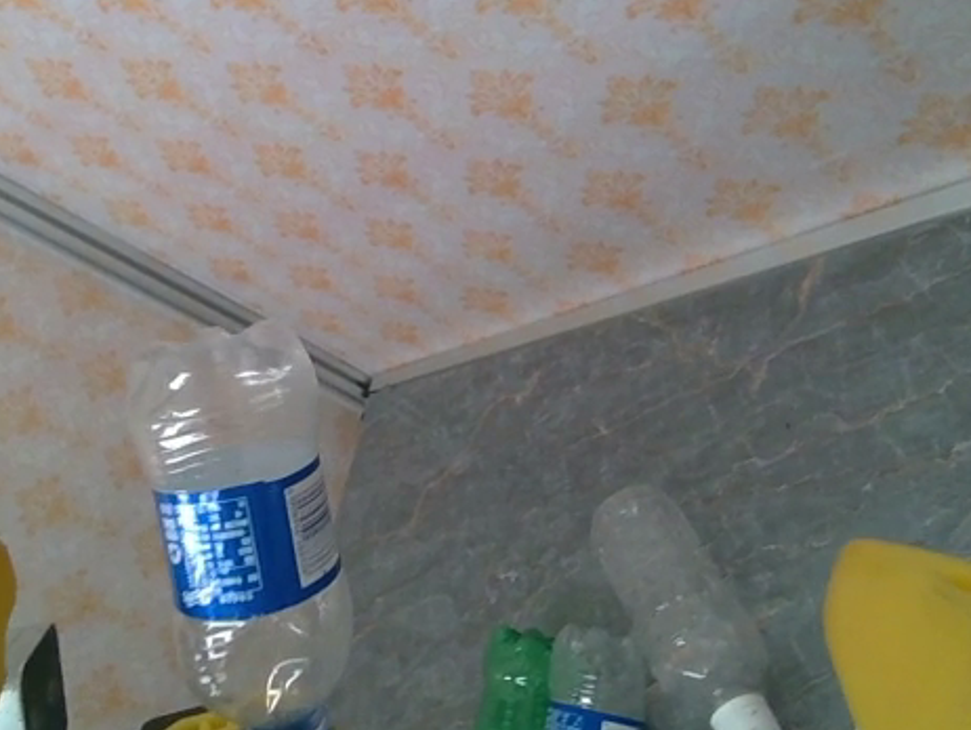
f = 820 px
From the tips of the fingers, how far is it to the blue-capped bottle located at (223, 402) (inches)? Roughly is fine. 7 inches in a straight line.
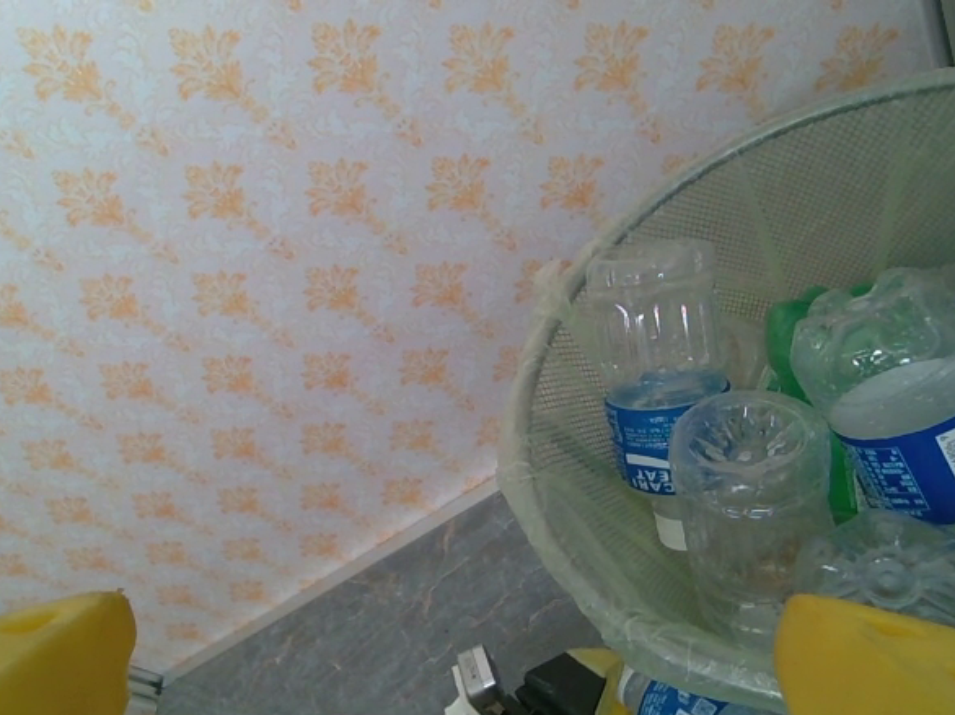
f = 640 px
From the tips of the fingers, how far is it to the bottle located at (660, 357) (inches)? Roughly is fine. 11 inches in a straight line.
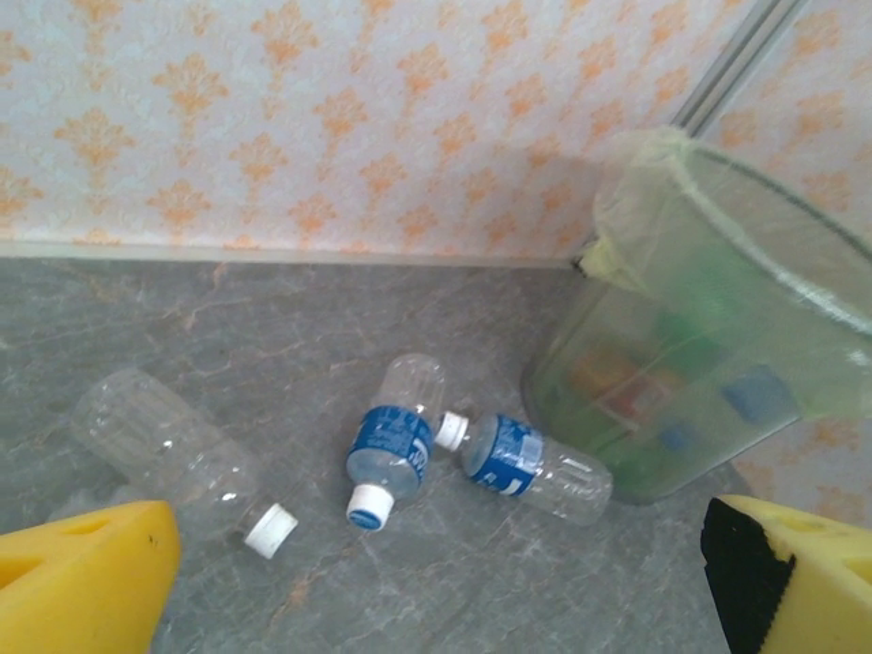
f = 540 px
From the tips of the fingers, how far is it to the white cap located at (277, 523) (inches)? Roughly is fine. 11 inches in a straight line.
